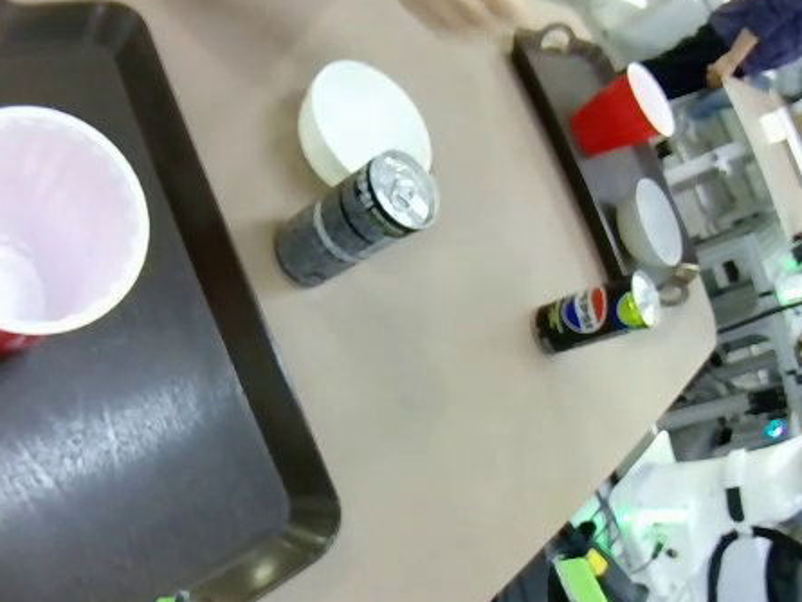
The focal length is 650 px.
Question: To drag the tray seen at 2,514 toward the centre of the photo, which way should it be pulled, left or right?
Answer: right

Question: If the camera had to dodge the tray seen at 2,514, which way should it dodge, right or left?
Answer: right

